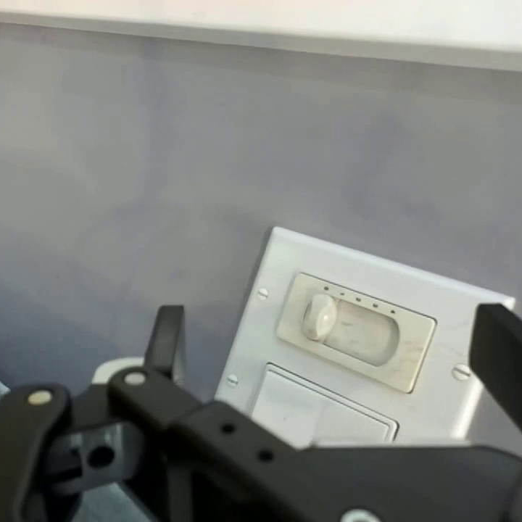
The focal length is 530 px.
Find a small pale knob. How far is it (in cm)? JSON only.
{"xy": [320, 316], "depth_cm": 24.8}
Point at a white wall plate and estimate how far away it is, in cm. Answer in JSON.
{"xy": [330, 375], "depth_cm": 24.2}
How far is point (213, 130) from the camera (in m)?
0.304
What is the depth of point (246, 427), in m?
0.092
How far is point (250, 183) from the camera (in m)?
0.288
